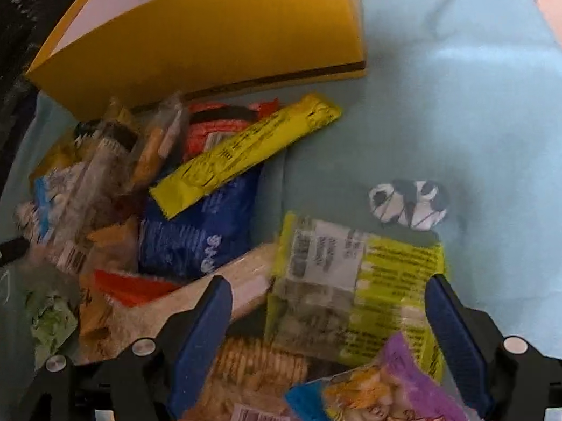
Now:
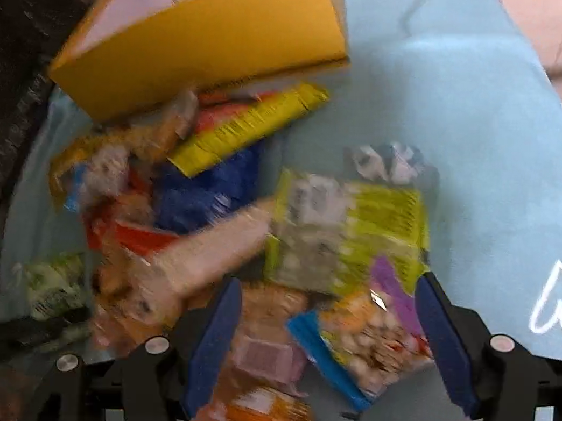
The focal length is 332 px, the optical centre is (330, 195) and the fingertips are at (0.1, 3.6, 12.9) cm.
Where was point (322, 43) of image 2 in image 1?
[334, 46]
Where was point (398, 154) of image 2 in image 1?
[420, 192]
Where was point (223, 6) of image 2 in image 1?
out of view
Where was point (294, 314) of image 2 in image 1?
[293, 384]
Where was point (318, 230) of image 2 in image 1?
[325, 292]
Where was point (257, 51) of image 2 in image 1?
[258, 53]
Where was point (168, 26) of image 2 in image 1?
[160, 18]
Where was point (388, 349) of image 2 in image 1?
out of view
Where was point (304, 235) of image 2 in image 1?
[308, 296]
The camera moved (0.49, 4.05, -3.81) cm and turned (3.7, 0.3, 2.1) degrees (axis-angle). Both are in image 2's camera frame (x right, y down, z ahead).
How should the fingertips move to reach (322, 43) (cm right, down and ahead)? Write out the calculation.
In image 1: (334, 46)
Lens distortion: too large to triangulate
Estimated depth: about 26.6 cm
Right of the camera: about -0.7 cm
Down from the camera: about -13.2 cm
Offset = (right, down, depth) - fingertips = (-0.7, -13.2, 26.6) - (0.1, 3.6, 12.9) = (-0.8, -16.8, 13.7) cm
Between the fingers? no
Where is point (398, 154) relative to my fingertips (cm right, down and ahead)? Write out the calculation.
In image 1: (420, 192)
Lens distortion: small
Corrected for the turn = (420, 192) rotated by (-3.7, -0.3, -2.1) degrees = (418, 210)
Disparity in y = 210 - 154 = 56 px
Pixels from centre = 210 - 195 = 15 px
Depth = (focal length * move down - pixels from centre * move ahead) / disparity = (332 * 4.05 - 15 * (-3.81)) / 56 = (1344.6 - (-57.15)) / 56 = 1401.75 / 56 = 25.0 cm
Right of the camera: about 5.3 cm
Down from the camera: about -3.2 cm
Offset = (right, down, depth) - fingertips = (5.3, -3.2, 25.0) - (0.1, 3.6, 12.9) = (5.2, -6.8, 12.1) cm
Between the fingers? no
